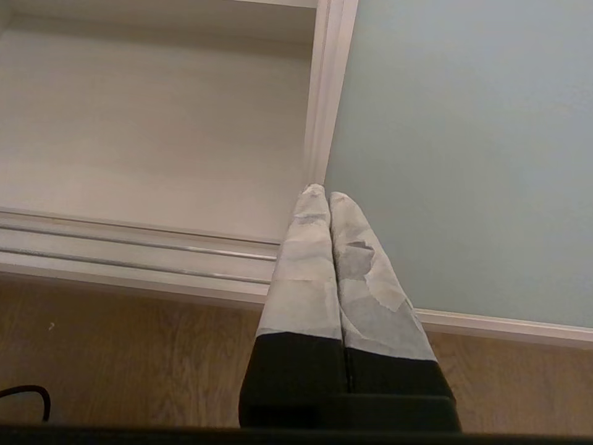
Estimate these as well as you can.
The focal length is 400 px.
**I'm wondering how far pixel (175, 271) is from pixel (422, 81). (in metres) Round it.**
About 0.55 m, straight-line.

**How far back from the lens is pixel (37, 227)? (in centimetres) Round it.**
Somewhere near 69 cm.

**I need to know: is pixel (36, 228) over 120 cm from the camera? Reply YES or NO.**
NO

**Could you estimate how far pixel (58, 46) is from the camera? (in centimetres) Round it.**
About 86 cm.

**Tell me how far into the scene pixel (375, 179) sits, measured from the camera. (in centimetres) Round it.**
Around 32 cm.

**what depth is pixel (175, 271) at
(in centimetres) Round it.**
Looks like 67 cm.

